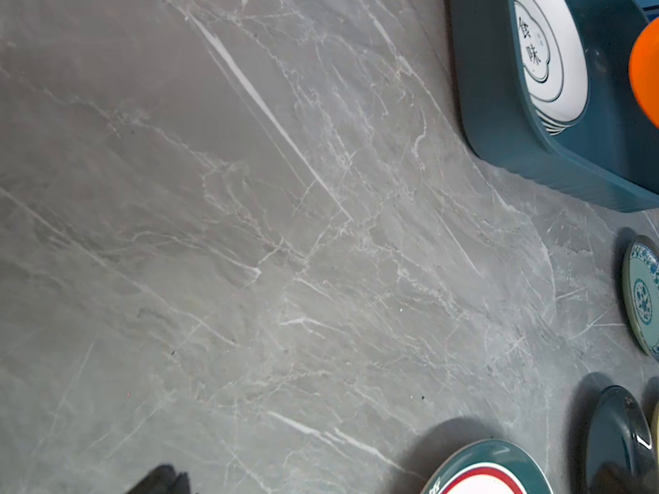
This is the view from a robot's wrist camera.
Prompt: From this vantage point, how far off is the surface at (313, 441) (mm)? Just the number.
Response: 228

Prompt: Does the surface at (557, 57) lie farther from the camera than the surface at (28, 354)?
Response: yes

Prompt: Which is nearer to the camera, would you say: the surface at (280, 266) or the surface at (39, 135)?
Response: surface at (39, 135)

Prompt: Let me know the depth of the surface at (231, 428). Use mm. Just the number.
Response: 209

